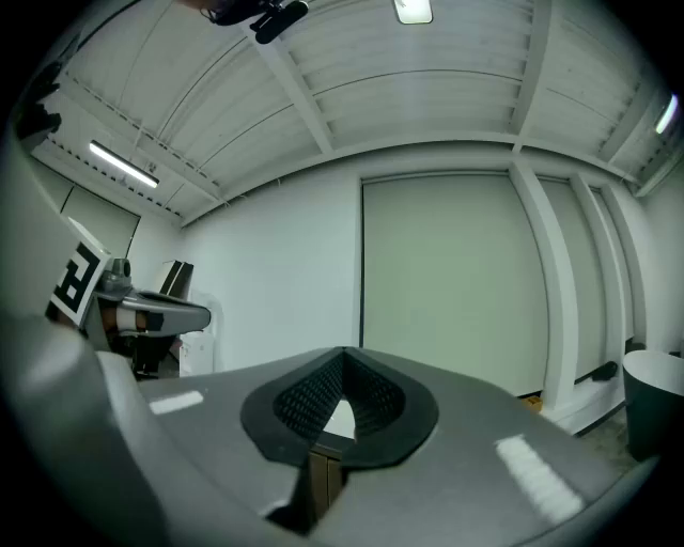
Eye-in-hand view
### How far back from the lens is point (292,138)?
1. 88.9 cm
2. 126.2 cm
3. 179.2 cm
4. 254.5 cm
2

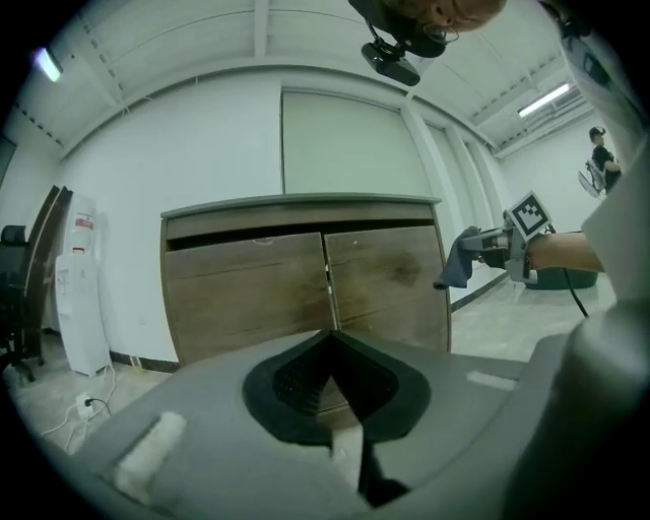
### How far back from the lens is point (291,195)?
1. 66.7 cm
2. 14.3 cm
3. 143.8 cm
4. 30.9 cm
4

